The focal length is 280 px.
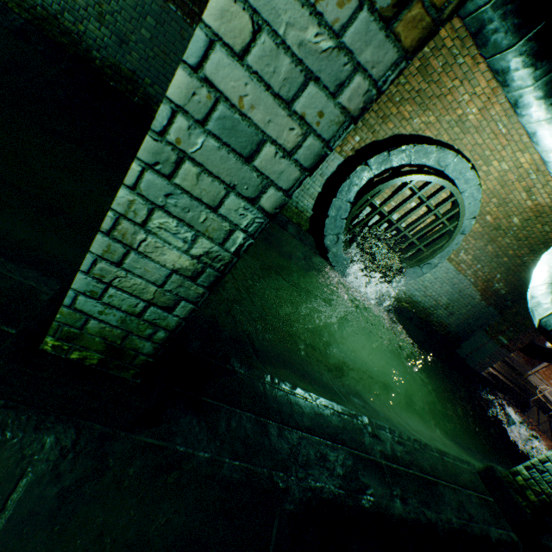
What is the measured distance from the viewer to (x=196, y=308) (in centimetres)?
110

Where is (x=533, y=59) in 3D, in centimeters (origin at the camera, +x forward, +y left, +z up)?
(279, -261, 219)

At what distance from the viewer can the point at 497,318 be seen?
28.6ft

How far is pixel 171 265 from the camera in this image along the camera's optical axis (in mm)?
986

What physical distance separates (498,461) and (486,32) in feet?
22.6

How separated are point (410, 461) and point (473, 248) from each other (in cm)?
626

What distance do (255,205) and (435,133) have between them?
5.88 metres

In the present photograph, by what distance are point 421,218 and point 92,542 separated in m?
6.68

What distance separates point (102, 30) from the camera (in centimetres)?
427

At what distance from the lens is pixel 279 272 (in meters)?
5.25

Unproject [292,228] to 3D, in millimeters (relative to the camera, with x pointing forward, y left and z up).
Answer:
(6270, -382, 1068)

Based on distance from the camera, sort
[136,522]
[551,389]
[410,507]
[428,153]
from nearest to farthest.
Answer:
[136,522] < [410,507] < [428,153] < [551,389]

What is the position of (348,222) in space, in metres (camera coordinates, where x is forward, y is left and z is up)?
(6.11, -1.60, 1.17)

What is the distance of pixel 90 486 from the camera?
3.82 ft

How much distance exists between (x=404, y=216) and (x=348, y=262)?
1.57m

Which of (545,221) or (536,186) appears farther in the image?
(545,221)

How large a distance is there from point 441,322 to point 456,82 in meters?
6.52

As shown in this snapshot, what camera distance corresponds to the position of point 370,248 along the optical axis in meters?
6.88

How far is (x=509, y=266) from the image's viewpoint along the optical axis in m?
7.43

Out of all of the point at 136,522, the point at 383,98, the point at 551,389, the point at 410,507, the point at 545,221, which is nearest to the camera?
the point at 136,522

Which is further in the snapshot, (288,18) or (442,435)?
(442,435)

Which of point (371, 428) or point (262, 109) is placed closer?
point (262, 109)

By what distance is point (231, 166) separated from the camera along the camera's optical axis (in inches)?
32.4
